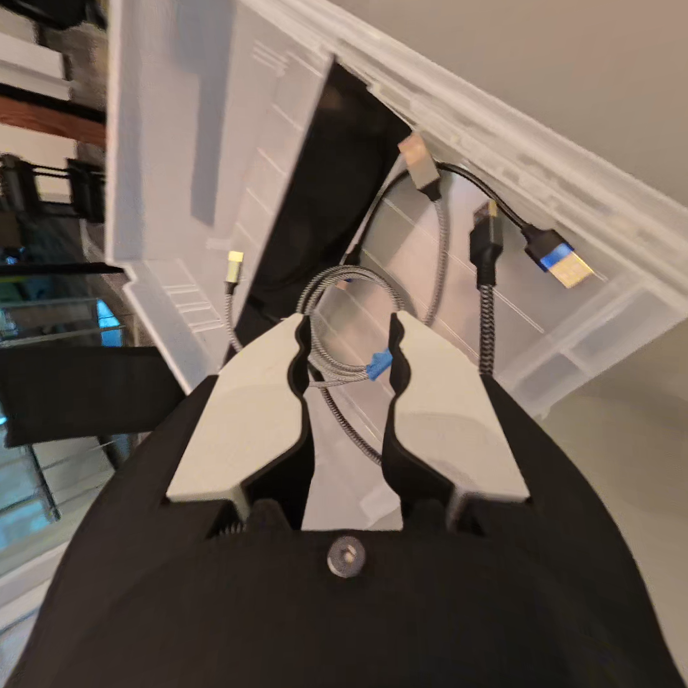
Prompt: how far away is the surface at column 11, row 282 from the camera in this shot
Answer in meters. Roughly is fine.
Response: I'd say 4.25 m.

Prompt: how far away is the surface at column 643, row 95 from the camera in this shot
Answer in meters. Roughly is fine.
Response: I'd say 0.12 m.

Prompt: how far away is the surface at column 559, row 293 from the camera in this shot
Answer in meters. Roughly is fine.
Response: I'd say 0.15 m.

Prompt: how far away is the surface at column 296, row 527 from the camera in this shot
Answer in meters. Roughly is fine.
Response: I'd say 0.20 m.

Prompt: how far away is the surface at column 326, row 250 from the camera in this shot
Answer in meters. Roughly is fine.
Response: I'd say 0.21 m.

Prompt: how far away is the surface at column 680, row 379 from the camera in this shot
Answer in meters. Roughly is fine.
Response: I'd say 0.13 m.

